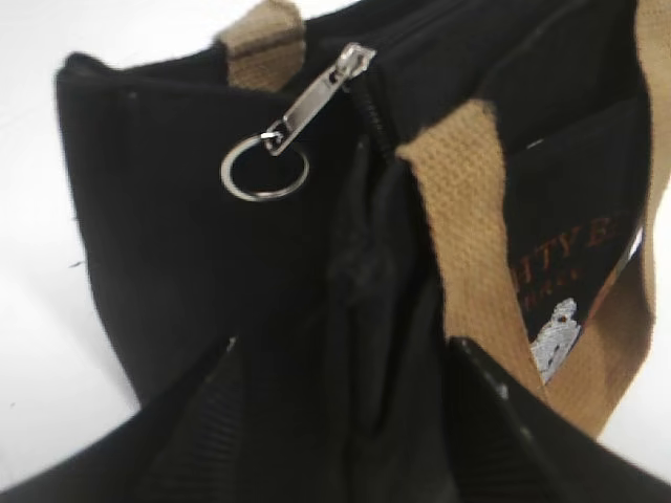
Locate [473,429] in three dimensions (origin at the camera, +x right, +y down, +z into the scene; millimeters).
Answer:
(25, 36, 97)

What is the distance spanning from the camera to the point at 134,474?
67 millimetres

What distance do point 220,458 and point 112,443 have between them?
0.092ft

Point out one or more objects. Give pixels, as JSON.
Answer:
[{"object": "zipper", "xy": [351, 68]}]

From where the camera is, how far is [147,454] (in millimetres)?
72

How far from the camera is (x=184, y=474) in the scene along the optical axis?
76 mm

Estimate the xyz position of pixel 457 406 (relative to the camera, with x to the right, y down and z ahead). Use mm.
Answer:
(24, 34, 106)

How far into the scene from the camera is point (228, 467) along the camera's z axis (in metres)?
0.10

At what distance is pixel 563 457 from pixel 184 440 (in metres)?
0.06

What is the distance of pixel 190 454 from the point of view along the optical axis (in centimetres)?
7.9

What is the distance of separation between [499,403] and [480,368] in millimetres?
12

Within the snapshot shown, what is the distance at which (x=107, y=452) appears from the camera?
2.84 inches

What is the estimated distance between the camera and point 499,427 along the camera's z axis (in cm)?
8.4

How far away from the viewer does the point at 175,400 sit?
8.7 centimetres
